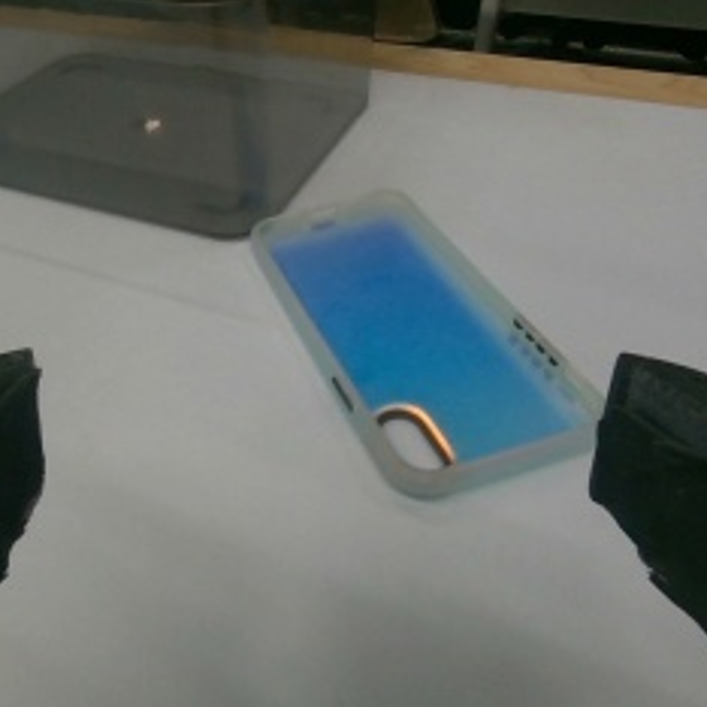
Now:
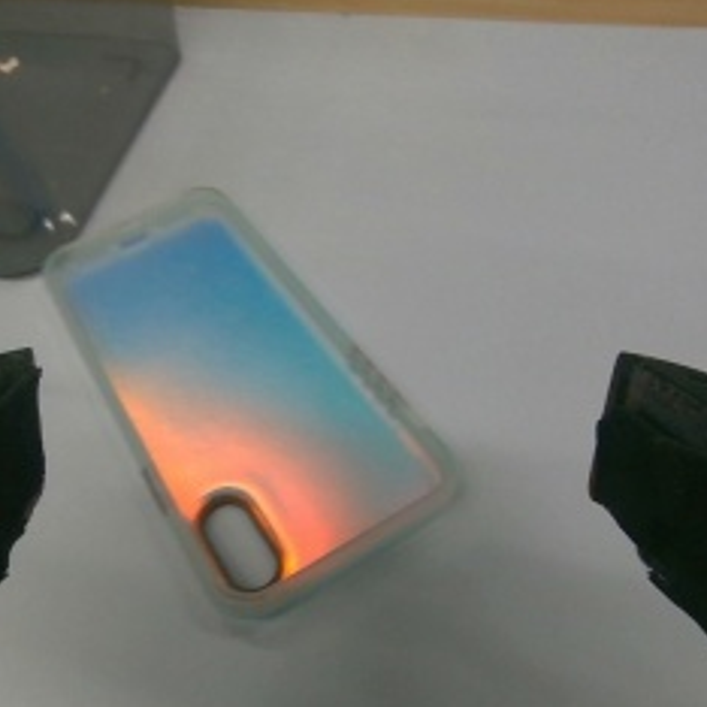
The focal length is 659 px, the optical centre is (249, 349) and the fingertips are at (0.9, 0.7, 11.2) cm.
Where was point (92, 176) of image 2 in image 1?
[291, 176]
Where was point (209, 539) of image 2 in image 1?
[385, 435]
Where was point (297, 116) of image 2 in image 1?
[470, 153]
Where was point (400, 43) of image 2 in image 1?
[562, 111]
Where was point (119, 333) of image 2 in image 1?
[311, 286]
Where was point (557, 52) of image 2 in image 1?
out of view
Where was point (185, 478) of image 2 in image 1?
[365, 392]
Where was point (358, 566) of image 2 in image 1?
[507, 476]
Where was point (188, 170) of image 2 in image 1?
[375, 180]
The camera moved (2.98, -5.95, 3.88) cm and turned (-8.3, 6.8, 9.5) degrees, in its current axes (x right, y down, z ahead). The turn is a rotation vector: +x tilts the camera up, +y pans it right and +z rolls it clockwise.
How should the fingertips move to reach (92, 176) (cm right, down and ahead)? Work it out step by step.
Same point in image 1: (291, 176)
Lens distortion: small
Without the rotation = (291, 176) rotated by (8.3, -6.8, -9.5) degrees = (174, 71)
Shift in y = 71 - 176 = -105 px
Pixels from centre = 71 - 349 = -278 px
Depth = (focal length × move down - pixels from centre × move ahead) / shift = (659 × (-5.95) - (-278) × 3.88) / (-105) = (-3921.05 - (-1078.64)) / (-105) = -2842.41 / (-105) = 27.1 cm
Right of the camera = (x - centre x) × depth / focal length = (92 - 249) × 27.1 / 659 = -6.5 cm
Down from the camera = (y - centre y) × depth / focal length = (176 - 349) × 27.1 / 659 = -7.1 cm
Offset = (right, down, depth) - fingertips = (-6.5, -7.1, 27.1) - (0.9, 0.7, 11.2) = (-7.4, -7.8, 15.9) cm
If I closed now, would that point be between the fingertips? no
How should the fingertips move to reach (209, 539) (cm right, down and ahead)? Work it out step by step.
Same point in image 1: (385, 435)
Lens distortion: small
Without the rotation = (385, 435) rotated by (8.3, -6.8, -9.5) degrees = (309, 322)
Shift in y = 322 - 539 = -217 px
Pixels from centre = 322 - 349 = -27 px
Depth = (focal length × move down - pixels from centre × move ahead) / shift = (659 × (-5.95) - (-27) × 3.88) / (-217) = (-3921.05 - (-104.76)) / (-217) = -3816.29 / (-217) = 17.6 cm
Right of the camera = (x - centre x) × depth / focal length = (209 - 249) × 17.6 / 659 = -1.1 cm
Down from the camera = (y - centre y) × depth / focal length = (539 - 349) × 17.6 / 659 = 5.1 cm
Offset = (right, down, depth) - fingertips = (-1.1, 5.1, 17.6) - (0.9, 0.7, 11.2) = (-2.0, 4.4, 6.4) cm
If I closed now, would that point be between the fingertips? no
